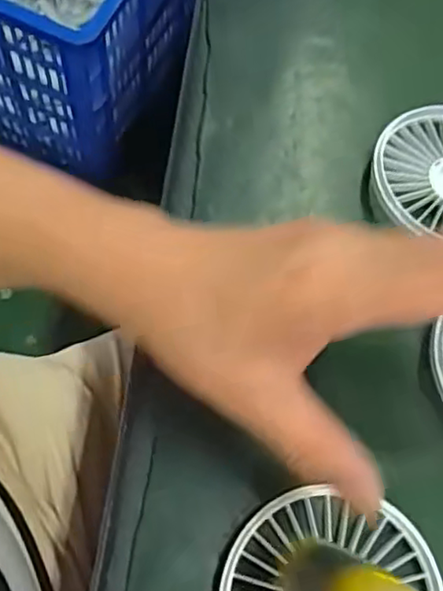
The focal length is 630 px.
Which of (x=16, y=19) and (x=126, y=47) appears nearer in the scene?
(x=16, y=19)

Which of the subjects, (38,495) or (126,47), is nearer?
(38,495)

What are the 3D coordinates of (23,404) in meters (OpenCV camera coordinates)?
(-0.137, 0.076, 0.451)

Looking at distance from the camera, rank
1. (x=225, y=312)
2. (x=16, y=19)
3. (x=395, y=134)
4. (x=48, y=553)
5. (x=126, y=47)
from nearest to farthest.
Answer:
(x=225, y=312), (x=395, y=134), (x=48, y=553), (x=16, y=19), (x=126, y=47)

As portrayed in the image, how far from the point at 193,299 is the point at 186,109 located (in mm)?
158

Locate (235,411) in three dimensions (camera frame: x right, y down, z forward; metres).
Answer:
(0.005, 0.040, 0.221)

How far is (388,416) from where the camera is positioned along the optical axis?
11.75 inches

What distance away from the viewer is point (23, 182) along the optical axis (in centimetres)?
26.3

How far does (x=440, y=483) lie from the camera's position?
29.1 centimetres

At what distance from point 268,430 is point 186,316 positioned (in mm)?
48

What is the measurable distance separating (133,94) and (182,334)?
895 mm

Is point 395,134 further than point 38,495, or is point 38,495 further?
point 38,495

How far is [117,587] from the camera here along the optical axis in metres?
0.261

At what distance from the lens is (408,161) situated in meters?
0.325

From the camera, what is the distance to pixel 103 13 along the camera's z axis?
750 millimetres

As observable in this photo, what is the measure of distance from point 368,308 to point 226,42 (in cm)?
22.2

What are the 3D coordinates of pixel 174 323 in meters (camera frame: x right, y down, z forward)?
(-0.016, 0.009, 0.220)

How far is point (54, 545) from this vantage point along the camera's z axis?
1.318 ft

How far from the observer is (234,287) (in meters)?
0.210

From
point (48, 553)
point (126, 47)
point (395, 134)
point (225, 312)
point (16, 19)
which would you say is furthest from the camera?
point (126, 47)

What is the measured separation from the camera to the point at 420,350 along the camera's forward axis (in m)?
0.298

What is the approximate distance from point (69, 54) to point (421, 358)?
0.632 metres
